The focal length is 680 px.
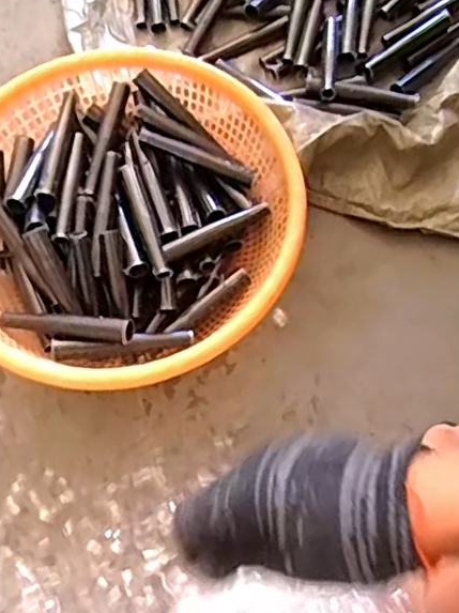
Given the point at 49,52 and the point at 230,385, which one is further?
the point at 49,52

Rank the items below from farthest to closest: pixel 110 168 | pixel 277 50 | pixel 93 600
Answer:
pixel 277 50, pixel 110 168, pixel 93 600

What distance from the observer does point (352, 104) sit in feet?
2.80

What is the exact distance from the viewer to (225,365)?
0.79 m

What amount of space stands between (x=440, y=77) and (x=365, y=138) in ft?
0.64

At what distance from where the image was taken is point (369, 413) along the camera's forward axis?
0.78m

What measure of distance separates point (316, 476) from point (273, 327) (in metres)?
0.47

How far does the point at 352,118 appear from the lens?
2.668 feet

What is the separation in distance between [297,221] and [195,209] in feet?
0.49

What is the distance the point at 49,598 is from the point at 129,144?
49.2cm

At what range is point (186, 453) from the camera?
0.76 meters

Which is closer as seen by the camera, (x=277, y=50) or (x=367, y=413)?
(x=367, y=413)

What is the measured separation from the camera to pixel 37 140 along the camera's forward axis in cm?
81.6

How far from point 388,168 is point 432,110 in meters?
0.09

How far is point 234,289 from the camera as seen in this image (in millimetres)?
775

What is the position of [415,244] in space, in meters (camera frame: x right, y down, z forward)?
(0.231, -0.078, 0.836)

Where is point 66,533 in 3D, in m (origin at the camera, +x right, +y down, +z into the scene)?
(-0.166, 0.231, 0.711)

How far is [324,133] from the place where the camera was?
784 millimetres

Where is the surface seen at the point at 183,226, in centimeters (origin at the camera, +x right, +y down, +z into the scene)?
(-5.3, -9.4, 78.0)

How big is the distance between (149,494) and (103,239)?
27.9 cm

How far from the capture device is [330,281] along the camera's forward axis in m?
0.83

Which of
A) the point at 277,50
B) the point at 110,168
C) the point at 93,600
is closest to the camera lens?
the point at 93,600

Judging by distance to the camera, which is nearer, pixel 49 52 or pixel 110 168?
pixel 110 168
